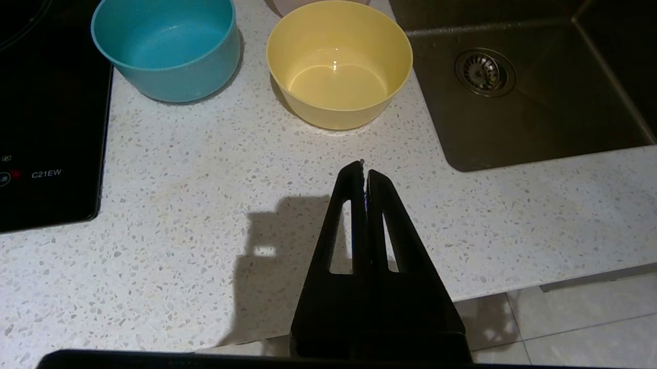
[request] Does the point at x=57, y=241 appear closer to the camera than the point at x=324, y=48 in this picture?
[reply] yep
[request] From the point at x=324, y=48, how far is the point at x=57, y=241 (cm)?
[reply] 28.7cm
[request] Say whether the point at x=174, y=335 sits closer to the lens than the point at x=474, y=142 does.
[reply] yep
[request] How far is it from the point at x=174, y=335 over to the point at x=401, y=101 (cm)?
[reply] 27.6cm
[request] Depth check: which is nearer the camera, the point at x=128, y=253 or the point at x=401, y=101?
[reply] the point at x=128, y=253
